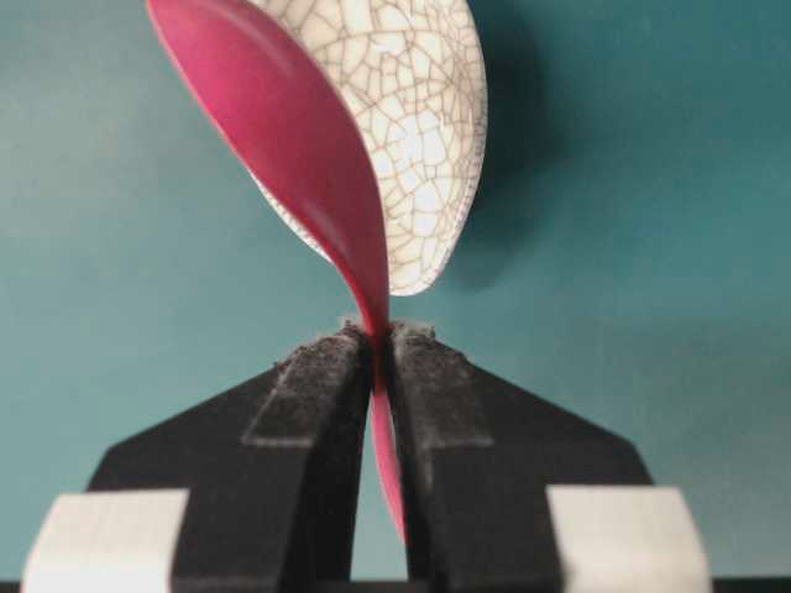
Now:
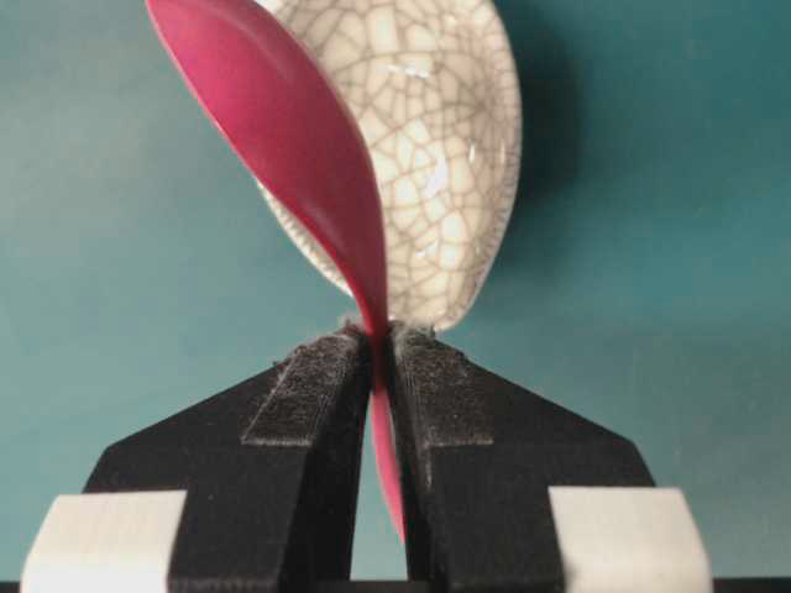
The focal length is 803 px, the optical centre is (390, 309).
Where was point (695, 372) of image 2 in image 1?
[657, 333]
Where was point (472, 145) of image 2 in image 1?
[443, 118]
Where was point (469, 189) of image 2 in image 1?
[440, 160]
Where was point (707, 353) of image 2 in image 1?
[669, 315]
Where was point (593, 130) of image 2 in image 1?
[558, 105]
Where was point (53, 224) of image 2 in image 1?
[49, 201]
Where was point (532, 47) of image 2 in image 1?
[498, 27]
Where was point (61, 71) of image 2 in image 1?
[55, 55]
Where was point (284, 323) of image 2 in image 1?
[269, 293]
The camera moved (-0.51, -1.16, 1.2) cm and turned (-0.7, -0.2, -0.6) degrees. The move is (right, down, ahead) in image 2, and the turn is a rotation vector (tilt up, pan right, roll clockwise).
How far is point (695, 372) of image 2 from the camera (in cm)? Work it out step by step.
In image 1: (657, 333)
Lens distortion: small
Corrected for the turn = (657, 333) rotated by (0.7, 0.2, 0.6) degrees = (660, 326)
Parallax in y = 326 - 372 = -46 px
Pixels from centre = 326 - 309 = 17 px
Depth = (focal length * move down - pixels from centre * move ahead) / parallax = (803 * (-1.16) - 17 * 1.2) / (-46) = (-931.48 - 20.4) / (-46) = -951.88 / (-46) = 20.7 cm
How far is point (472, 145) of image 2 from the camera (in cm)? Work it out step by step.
In image 1: (443, 118)
Lens distortion: small
Corrected for the turn = (443, 118) rotated by (0.7, 0.2, 0.6) degrees = (448, 108)
Parallax in y = 108 - 145 = -37 px
Pixels from centre = 108 - 309 = -201 px
Depth = (focal length * move down - pixels from centre * move ahead) / parallax = (803 * (-1.16) - (-201) * 1.2) / (-37) = (-931.48 - (-241.2)) / (-37) = -690.28 / (-37) = 18.7 cm
